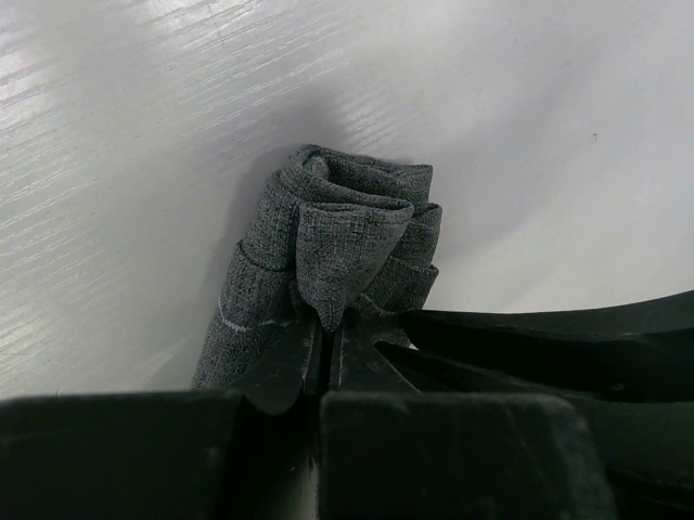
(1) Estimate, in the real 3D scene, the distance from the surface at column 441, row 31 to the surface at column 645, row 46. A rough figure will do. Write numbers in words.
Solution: Twelve centimetres.
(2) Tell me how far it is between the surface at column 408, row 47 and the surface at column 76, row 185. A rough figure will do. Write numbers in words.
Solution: Eleven centimetres.
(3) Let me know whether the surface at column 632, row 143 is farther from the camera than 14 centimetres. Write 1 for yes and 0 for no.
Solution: 1
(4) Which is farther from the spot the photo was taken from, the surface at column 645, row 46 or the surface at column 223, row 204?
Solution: The surface at column 645, row 46.
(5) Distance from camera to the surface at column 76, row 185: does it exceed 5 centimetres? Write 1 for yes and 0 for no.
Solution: 1
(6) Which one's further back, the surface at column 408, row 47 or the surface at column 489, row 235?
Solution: The surface at column 489, row 235.
